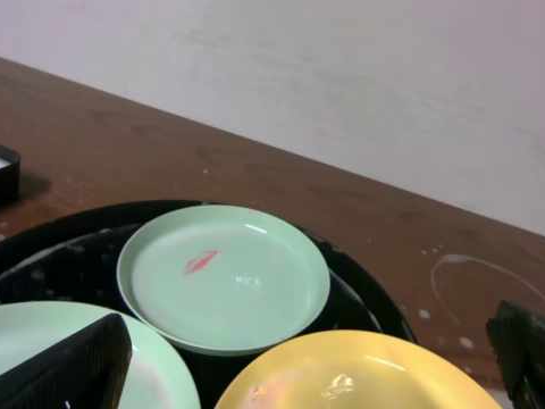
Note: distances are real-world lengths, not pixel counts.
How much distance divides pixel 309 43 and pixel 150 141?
283mm

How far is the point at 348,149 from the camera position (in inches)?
23.68

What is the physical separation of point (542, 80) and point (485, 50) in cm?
8.8

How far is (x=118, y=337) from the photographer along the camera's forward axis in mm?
95

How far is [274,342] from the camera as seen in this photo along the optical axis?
285 mm

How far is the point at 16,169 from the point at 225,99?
33.9 cm

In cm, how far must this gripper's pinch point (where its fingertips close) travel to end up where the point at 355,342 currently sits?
21.0

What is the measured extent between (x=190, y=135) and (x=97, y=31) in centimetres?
26.9

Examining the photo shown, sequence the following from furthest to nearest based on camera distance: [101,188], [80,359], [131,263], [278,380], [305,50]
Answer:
1. [305,50]
2. [101,188]
3. [131,263]
4. [278,380]
5. [80,359]

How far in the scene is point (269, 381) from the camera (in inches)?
10.01

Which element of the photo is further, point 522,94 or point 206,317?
point 522,94

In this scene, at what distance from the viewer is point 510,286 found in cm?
42.3

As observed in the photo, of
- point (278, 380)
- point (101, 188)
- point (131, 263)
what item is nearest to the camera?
point (278, 380)

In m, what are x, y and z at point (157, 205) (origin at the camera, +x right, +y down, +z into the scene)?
(-0.122, 0.000, 0.403)

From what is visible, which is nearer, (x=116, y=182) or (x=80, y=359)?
(x=80, y=359)

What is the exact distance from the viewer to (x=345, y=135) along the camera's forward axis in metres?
0.593

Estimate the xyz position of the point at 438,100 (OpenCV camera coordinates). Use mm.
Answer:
(248, -155, 530)

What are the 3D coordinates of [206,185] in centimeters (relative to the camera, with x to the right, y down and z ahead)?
(-8.7, -2.5, 49.6)

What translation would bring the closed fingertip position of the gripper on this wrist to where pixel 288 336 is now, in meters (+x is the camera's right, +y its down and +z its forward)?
(0.007, 0.072, 0.202)

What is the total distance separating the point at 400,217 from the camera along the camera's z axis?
51.9 cm

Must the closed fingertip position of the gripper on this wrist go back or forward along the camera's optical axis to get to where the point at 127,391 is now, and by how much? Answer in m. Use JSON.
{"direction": "forward", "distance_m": 0.140}

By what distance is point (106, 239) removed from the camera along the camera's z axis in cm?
36.7

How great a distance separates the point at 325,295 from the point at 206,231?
146 mm

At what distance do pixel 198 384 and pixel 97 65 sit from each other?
650mm

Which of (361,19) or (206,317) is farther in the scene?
(361,19)

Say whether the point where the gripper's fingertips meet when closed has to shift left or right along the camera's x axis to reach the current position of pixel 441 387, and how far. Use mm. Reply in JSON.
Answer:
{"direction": "right", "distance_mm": 119}

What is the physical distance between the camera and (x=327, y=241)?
39.7 centimetres
